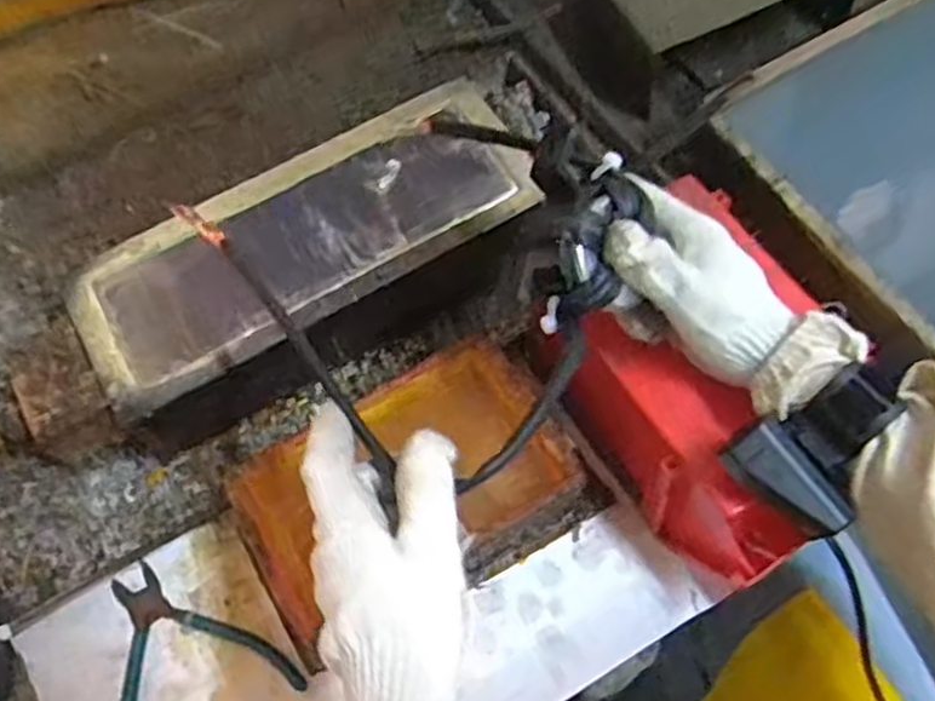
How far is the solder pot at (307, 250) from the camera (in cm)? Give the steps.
Opposite edges: (93, 371), (524, 155)
True span ≈ 36.6 cm
Span in the image = √((524 - 93)² + (371 - 155)²) = 482 px
Focal length ≈ 860 px
Distance = focal length · true span / span in the image = 860 · 36.6 / 482 = 65.3 cm
